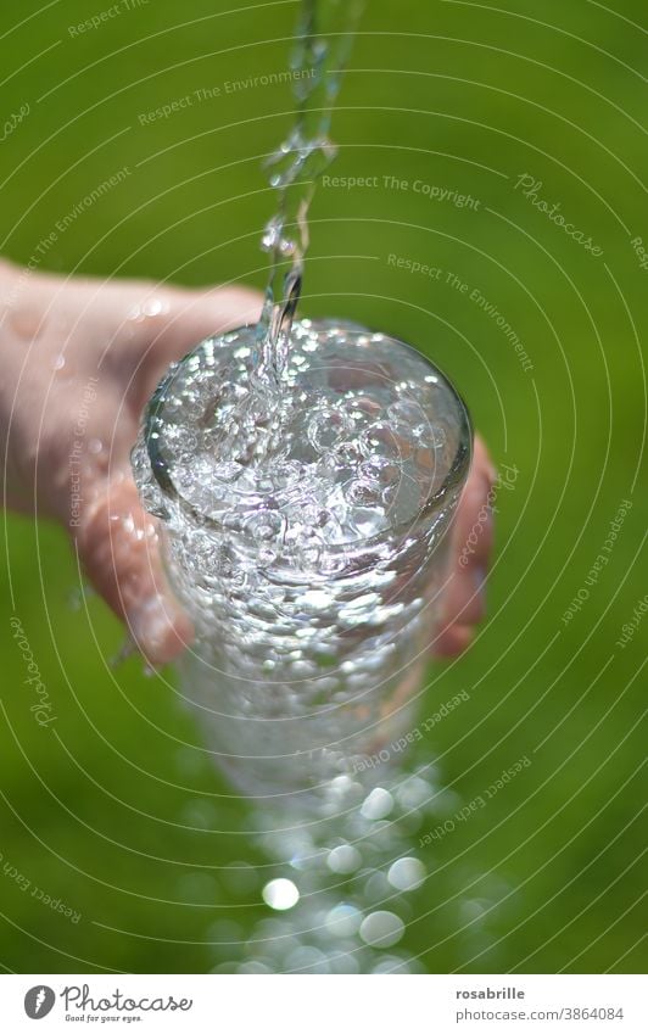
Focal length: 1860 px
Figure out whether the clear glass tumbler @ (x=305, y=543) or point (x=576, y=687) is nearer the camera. the clear glass tumbler @ (x=305, y=543)
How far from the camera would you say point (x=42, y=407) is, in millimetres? 530 millimetres
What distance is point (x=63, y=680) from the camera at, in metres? 0.631 metres
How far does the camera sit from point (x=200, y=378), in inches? 17.5 inches
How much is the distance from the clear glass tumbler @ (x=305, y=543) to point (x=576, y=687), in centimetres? 21.8 centimetres
